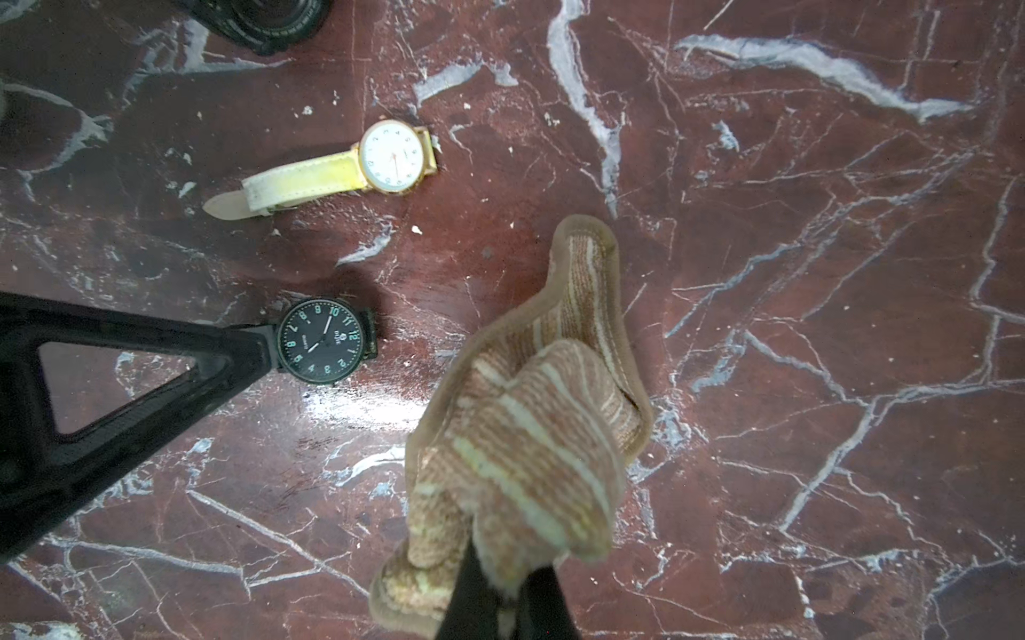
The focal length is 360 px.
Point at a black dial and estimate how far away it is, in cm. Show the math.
Position in the image: (322, 338)
Edges: (277, 341), (365, 341)
Size in the image = 365 − 277 = 88 px
True size ≈ 4.1 cm
Distance from the camera = focal length × true size / size in the image = 360 × 4.1 / 88 = 16.8 cm
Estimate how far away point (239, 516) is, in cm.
22.5
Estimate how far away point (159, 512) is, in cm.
22.9
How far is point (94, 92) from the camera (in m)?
0.184
